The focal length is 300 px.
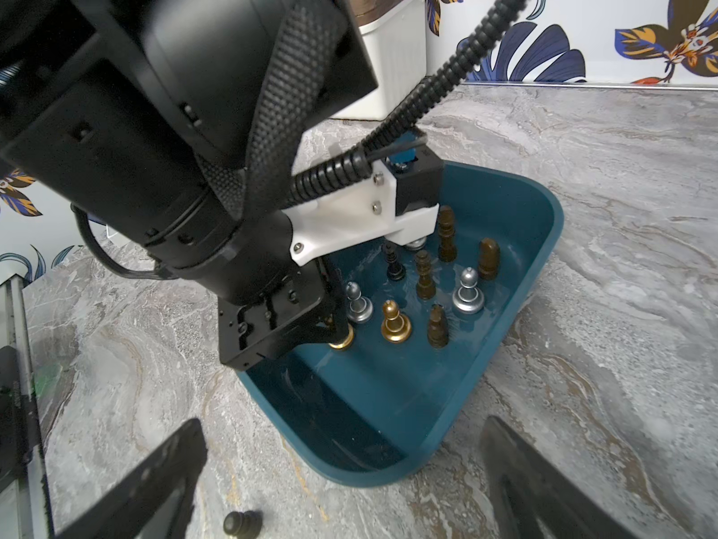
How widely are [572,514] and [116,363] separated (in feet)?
1.302

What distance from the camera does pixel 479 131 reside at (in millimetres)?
428

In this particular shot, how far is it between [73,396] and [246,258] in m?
0.313

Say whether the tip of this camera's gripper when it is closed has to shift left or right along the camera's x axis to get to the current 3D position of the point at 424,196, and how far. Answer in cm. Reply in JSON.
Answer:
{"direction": "right", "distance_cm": 3.9}

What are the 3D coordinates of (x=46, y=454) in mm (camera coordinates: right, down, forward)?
(-287, 158, 265)

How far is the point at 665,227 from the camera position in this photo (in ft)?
0.881

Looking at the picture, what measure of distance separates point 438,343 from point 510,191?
0.434ft

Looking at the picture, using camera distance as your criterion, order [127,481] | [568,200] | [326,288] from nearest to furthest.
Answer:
[127,481]
[326,288]
[568,200]

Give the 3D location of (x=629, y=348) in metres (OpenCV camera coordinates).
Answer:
(0.185, 0.050, 0.216)

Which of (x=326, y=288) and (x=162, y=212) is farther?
(x=326, y=288)

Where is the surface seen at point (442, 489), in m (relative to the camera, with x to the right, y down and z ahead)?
(0.051, 0.126, 0.191)

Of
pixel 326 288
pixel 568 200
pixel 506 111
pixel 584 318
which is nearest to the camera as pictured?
pixel 326 288

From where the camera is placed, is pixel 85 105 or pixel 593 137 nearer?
pixel 85 105

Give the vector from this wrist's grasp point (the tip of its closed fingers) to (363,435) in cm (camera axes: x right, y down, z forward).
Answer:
(0.7, 6.1, 12.1)

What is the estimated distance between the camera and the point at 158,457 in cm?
7.3

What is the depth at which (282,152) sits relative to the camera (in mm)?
88

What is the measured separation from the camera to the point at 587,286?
251 mm

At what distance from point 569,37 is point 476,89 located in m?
0.129

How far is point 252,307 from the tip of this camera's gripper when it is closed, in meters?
0.093

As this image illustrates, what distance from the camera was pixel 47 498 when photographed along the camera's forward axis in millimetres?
240

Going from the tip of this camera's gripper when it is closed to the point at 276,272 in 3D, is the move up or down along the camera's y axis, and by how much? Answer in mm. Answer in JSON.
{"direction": "up", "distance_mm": 47}

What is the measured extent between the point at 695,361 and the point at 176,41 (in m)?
0.311

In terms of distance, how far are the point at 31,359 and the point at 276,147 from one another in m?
0.477

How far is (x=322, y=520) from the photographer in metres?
0.193

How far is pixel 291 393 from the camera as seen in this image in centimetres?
24.3

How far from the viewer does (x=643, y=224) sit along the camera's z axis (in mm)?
275

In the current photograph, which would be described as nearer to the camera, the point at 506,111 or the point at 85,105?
the point at 85,105
